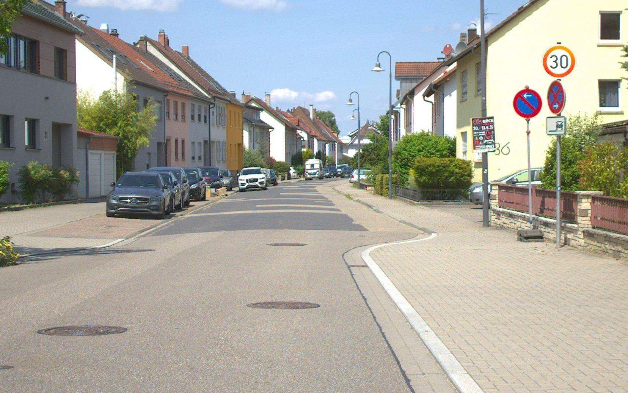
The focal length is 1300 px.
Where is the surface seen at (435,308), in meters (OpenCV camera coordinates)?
(1.32, 1.21, 14.11)

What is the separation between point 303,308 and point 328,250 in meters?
9.88

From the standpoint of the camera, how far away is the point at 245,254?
23.0m

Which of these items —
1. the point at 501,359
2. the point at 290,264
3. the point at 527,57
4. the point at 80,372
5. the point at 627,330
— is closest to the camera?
the point at 80,372

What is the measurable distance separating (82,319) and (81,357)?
9.02ft

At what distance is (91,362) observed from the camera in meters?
10.2

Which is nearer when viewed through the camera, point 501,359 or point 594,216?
point 501,359

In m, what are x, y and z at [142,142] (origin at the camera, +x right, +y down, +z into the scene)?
(-9.46, -2.93, 71.68)

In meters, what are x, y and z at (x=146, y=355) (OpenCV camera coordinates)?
(-1.35, 1.28, 10.50)

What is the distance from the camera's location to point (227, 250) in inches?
942

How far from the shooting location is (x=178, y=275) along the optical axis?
18528 millimetres

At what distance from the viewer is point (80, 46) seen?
6038 cm

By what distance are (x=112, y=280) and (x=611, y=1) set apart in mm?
38413

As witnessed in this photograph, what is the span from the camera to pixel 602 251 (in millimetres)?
21677

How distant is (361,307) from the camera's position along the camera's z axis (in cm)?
1451

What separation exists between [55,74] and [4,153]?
311 inches

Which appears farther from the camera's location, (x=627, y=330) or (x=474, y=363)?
(x=627, y=330)

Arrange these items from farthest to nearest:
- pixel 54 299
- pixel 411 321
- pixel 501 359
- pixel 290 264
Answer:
pixel 290 264 > pixel 54 299 > pixel 411 321 > pixel 501 359

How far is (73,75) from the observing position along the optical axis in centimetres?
6018

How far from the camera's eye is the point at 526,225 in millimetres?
29046

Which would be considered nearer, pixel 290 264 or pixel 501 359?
pixel 501 359

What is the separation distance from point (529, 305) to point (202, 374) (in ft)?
18.1

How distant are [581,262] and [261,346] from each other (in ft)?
31.6
